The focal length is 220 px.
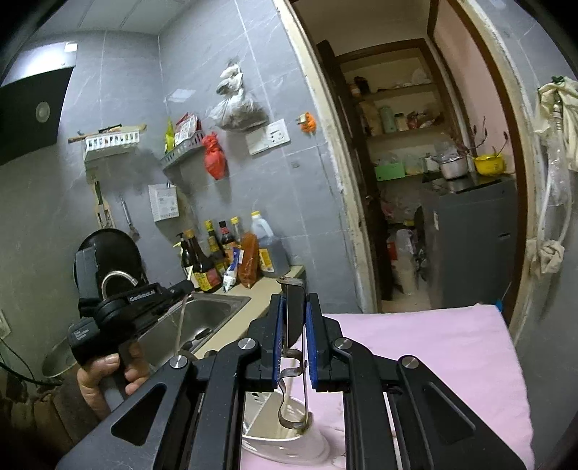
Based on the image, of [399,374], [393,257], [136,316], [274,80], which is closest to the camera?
[399,374]

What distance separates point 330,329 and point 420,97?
2153mm

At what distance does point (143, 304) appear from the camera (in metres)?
0.178

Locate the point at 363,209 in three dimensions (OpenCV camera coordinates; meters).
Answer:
(0.270, -0.129, 0.783)

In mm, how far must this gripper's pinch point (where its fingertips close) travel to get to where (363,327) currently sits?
376

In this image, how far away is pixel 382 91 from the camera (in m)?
1.460

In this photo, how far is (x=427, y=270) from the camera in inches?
57.49

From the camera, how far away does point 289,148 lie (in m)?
0.721

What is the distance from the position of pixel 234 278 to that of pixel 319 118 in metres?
0.664

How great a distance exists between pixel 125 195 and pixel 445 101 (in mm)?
2215

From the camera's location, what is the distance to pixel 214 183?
0.926m

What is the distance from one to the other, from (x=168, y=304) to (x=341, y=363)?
23.6 cm

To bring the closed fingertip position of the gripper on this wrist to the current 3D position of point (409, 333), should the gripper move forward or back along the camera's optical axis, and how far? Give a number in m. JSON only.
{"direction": "forward", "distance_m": 0.243}

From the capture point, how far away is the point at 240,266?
2.722 ft

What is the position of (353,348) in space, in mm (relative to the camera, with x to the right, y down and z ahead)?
(23, 38, 73)

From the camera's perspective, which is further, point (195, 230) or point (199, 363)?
point (195, 230)

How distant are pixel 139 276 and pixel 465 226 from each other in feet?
4.875

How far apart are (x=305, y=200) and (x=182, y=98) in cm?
81.6

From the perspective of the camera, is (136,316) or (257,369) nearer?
(257,369)

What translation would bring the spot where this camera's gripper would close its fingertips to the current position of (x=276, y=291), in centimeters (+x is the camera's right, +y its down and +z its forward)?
(-5.0, 12.2, 60.5)

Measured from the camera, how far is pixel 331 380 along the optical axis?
0.207 ft

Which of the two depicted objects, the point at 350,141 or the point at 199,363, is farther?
the point at 350,141

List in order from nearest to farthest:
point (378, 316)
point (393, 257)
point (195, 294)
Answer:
1. point (378, 316)
2. point (195, 294)
3. point (393, 257)

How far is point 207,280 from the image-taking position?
0.829m

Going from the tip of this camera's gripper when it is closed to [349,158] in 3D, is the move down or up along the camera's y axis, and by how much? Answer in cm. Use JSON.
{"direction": "up", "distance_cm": 32.5}

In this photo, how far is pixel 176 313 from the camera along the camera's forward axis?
792 mm

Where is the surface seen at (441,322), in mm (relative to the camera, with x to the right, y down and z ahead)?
(316, 163, 364)
